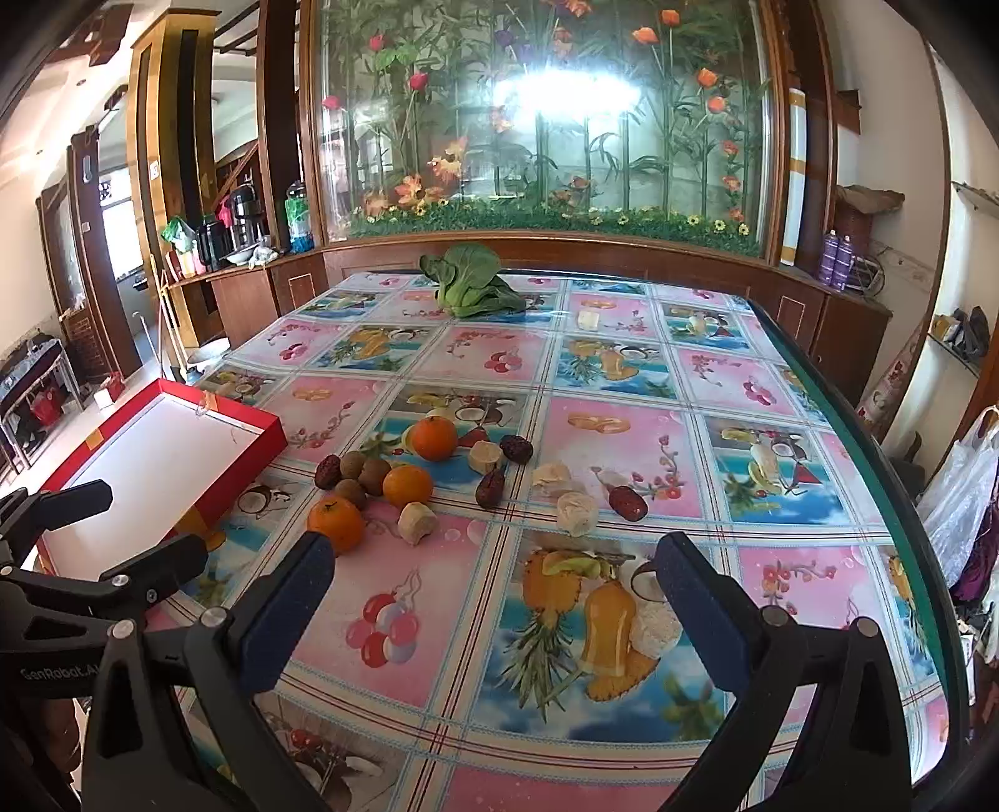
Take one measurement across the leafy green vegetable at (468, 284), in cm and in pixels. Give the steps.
Physical span ≈ 9.6 cm
Endpoints: (437, 301), (500, 269)
Span in the image = sqrt((500 - 437)^2 + (301 - 269)^2) = 71 px
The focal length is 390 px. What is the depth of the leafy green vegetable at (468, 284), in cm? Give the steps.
Depth = focal length * physical span / span in the image = 390 * 9.6 / 71 = 52.7 cm
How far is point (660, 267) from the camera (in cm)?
118.0
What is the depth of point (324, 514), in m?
0.206
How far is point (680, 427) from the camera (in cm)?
30.9
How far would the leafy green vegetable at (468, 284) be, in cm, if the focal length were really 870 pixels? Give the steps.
Depth = focal length * physical span / span in the image = 870 * 9.6 / 71 = 117.6 cm
